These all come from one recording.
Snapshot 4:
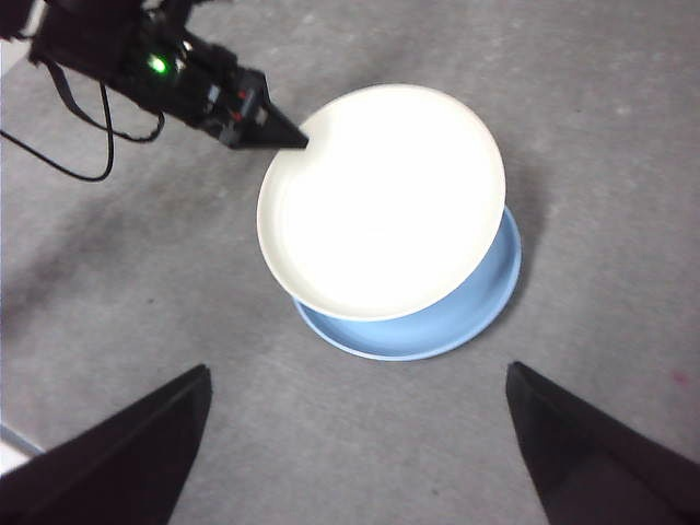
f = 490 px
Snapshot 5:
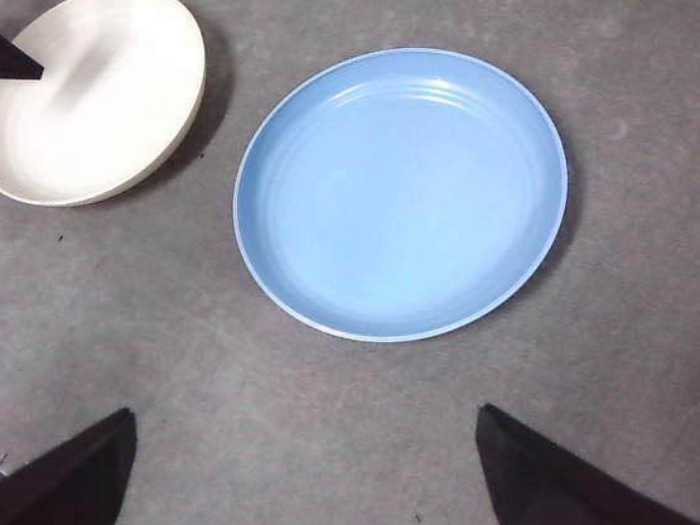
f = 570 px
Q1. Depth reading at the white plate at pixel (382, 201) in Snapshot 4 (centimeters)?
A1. about 40.2 cm

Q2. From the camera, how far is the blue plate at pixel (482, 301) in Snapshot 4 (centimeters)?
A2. about 40.4 cm

